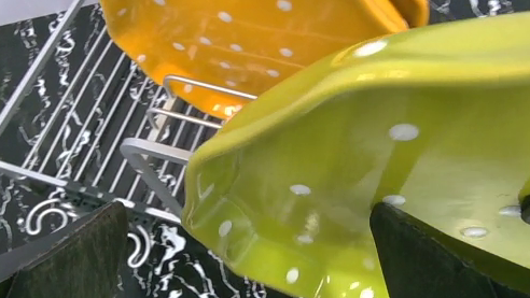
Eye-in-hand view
**Question:** Give the lateral move that would center the gripper on the plate at (234, 4). Reply in plain English.
**Answer:** Around 0.012 m left.

**Question:** How far away is the dish rack at (129, 152) from the hand's fingertips? Reply in plain English.
**Answer:** The gap is 0.160 m.

**Question:** remaining gripper advance to the plate at (234, 4)? Reply in plain English.
**Answer:** That'd be 0.126 m.

